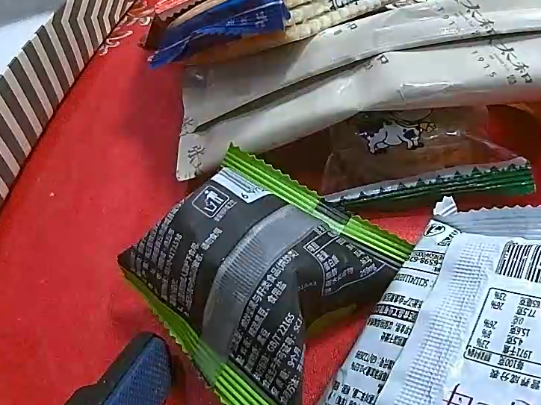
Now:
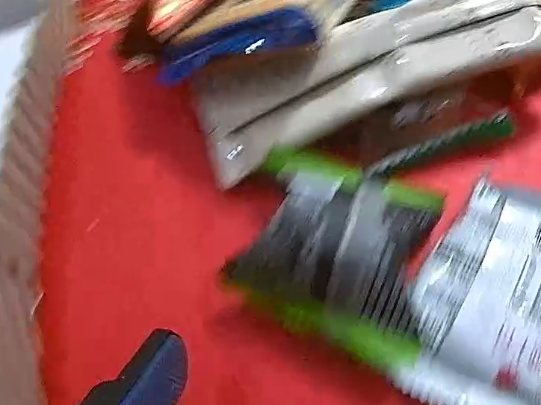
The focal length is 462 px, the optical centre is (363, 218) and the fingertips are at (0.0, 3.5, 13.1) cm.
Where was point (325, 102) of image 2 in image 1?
[294, 105]
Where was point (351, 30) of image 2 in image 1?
[341, 30]
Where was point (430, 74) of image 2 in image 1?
[420, 86]
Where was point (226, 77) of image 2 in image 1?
[214, 71]
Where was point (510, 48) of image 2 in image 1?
[532, 74]
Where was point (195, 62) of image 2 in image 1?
[180, 47]
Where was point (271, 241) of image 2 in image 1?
[162, 238]
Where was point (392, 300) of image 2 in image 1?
[274, 342]
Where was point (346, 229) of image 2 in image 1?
[241, 241]
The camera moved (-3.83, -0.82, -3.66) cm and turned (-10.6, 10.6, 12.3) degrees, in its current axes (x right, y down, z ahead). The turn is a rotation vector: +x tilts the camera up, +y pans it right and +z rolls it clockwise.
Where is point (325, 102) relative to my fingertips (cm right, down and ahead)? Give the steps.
Match in image 1: (294, 105)
Lens distortion: small
Corrected for the turn = (294, 105) rotated by (10.6, -10.6, -12.3) degrees = (160, 30)
Shift in x = 160 - 325 = -165 px
Pixels from centre = 160 - 363 = -203 px
Depth = (focal length · move right - pixels from centre · move ahead) / shift = (462 · (-3.83) - (-203) · (-3.66)) / (-165) = (-1769.46 - 742.98) / (-165) = -2512.44 / (-165) = 15.2 cm
Right of the camera = (x - centre x) · depth / focal length = (325 - 363) · 15.2 / 462 = -1.3 cm
Down from the camera = (y - centre y) · depth / focal length = (102 - 218) · 15.2 / 462 = -3.8 cm
Offset = (right, down, depth) - fingertips = (-1.3, -3.8, 15.2) - (0.0, 3.5, 13.1) = (-1.3, -7.3, 2.1) cm
Is that point where the fingertips would close? no
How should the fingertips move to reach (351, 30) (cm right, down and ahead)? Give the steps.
Match in image 1: (341, 30)
Lens distortion: large, but it mostly cancels out here
Corrected for the turn = (341, 30) rotated by (10.6, -10.6, -12.3) degrees = (191, -68)
Shift in x = 191 - 351 = -160 px
Pixels from centre = 191 - 363 = -172 px
Depth = (focal length · move right - pixels from centre · move ahead) / shift = (462 · (-3.83) - (-172) · (-3.66)) / (-160) = (-1769.46 - 629.52) / (-160) = -2398.98 / (-160) = 15.0 cm
Right of the camera ≈ -0.4 cm
Down from the camera ≈ -6.5 cm
Offset = (right, down, depth) - fingertips = (-0.4, -6.5, 15.0) - (0.0, 3.5, 13.1) = (-0.4, -10.0, 1.9) cm
Is that point where the fingertips would close? no
